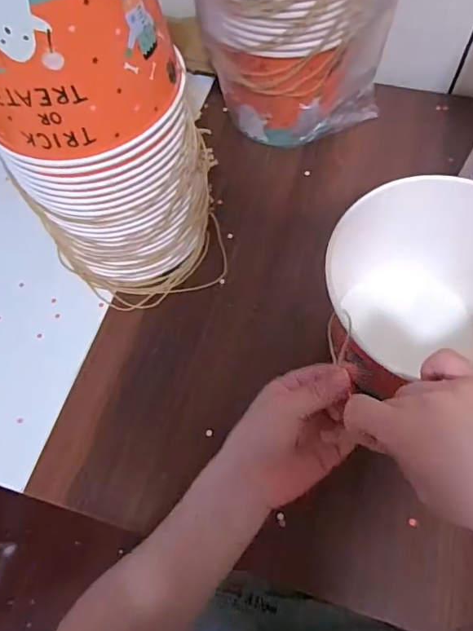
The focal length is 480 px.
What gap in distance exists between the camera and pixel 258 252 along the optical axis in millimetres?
507

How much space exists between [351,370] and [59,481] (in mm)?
272

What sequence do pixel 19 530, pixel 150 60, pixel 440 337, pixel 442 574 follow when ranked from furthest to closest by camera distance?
pixel 19 530 > pixel 440 337 > pixel 442 574 > pixel 150 60

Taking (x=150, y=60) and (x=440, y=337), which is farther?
(x=440, y=337)

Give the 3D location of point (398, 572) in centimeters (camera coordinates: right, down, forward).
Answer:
(12.9, 20.4, 38.8)

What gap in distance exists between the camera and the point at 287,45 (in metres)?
0.434

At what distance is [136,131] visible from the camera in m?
0.347

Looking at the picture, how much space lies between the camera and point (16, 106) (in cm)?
31.1

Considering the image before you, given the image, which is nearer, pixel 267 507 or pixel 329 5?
pixel 267 507

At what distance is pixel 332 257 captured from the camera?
34.2cm

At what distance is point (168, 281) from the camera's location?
19.75 inches

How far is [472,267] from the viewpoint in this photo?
0.445 meters

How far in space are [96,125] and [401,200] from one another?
29.0 centimetres

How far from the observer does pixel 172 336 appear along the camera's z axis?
1.552ft

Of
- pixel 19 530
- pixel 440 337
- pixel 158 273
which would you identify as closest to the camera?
pixel 440 337

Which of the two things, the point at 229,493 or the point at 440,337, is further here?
the point at 440,337

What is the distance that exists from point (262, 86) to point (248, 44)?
5.0 cm

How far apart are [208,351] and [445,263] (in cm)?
24.4

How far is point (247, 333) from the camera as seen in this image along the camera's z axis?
1.526 ft

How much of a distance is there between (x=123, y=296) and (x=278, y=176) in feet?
0.752

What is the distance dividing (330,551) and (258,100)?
1.477ft

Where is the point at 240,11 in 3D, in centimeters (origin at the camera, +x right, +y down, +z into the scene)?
(0.4, -27.4, 41.4)

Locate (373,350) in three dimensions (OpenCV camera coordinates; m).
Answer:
(0.135, 0.033, 0.470)
